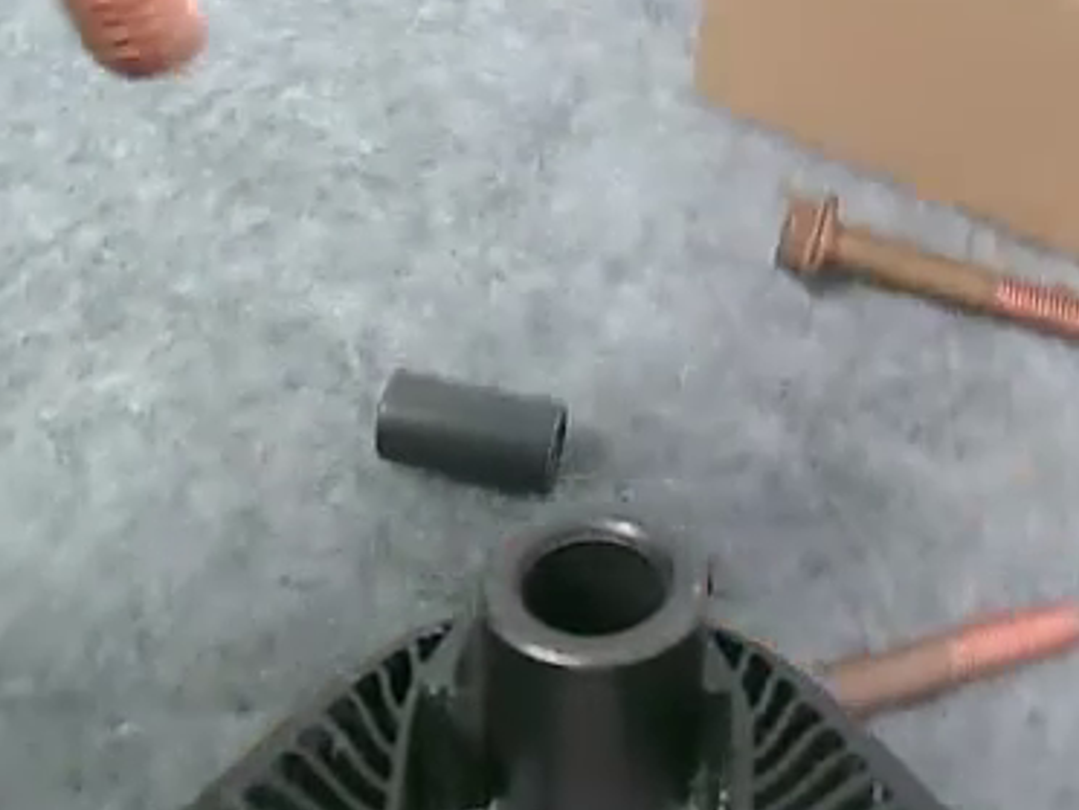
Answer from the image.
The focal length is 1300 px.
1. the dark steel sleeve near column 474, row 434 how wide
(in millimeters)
18 millimeters
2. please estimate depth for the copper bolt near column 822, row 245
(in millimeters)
276 millimeters
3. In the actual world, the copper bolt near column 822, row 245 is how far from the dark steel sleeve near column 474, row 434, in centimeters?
8.5 centimeters
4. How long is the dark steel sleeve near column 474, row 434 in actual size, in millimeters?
36 millimeters
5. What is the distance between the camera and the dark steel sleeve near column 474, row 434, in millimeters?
248 millimeters
